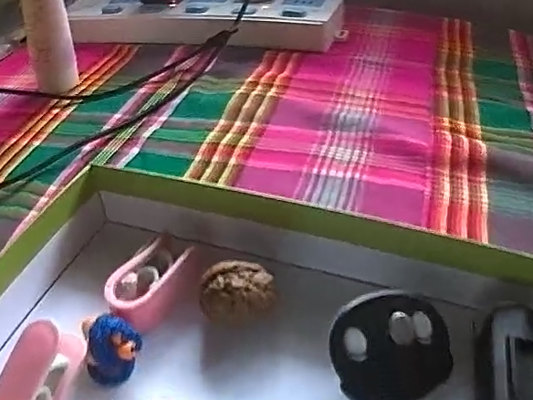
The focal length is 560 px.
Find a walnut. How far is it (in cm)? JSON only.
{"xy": [239, 289], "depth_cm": 20.5}
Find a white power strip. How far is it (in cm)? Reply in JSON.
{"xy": [300, 21], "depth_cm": 39.0}
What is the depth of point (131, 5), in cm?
44.4
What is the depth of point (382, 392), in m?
0.187
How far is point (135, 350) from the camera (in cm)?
20.3
